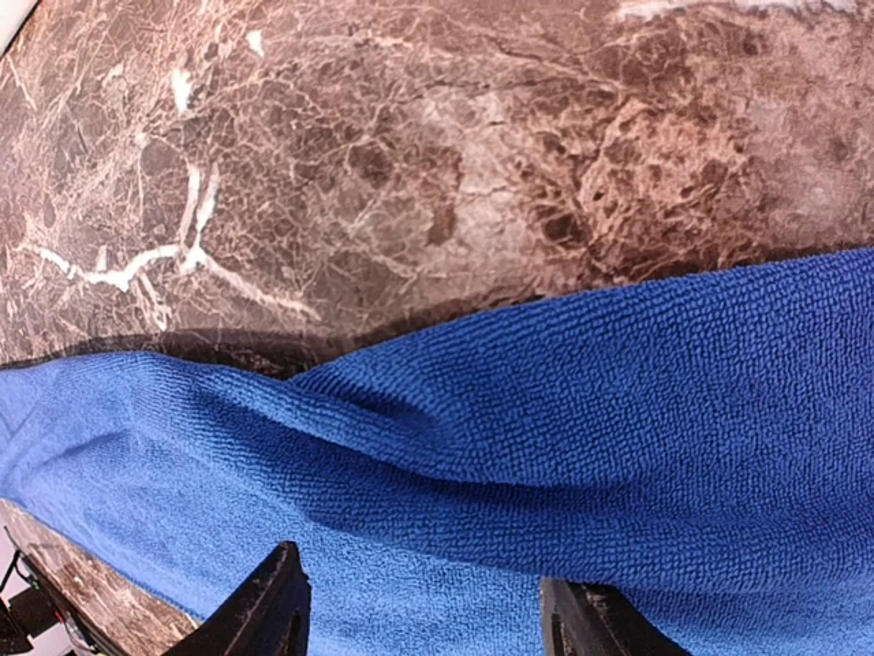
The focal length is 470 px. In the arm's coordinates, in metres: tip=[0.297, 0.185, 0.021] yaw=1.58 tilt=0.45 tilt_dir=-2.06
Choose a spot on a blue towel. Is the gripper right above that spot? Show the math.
Blue towel: pixel (663, 440)
Spot straight below the gripper: (427, 563)
Error right in the picture ≈ 0.043 m
Error up in the picture ≈ 0.035 m
Picture right, in the arm's axes = (cos(yaw), sin(yaw)) = (cos(1.58), sin(1.58)) = (-0.009, 1.000)
Picture up, in the arm's axes = (-sin(yaw), cos(yaw)) = (-1.000, -0.009)
Move = error right * picture right + error up * picture up = 0.043 * (-0.009, 1.000) + 0.035 * (-1.000, -0.009) = (-0.035, 0.043) m
New position = tip + move = (0.297, 0.185) + (-0.035, 0.043) = (0.262, 0.228) m
Length of the move = sqrt((-0.035)^2 + 0.043^2) = 0.055 m
Lined up (within 0.02 m)? 0.055 >= 0.02, so no
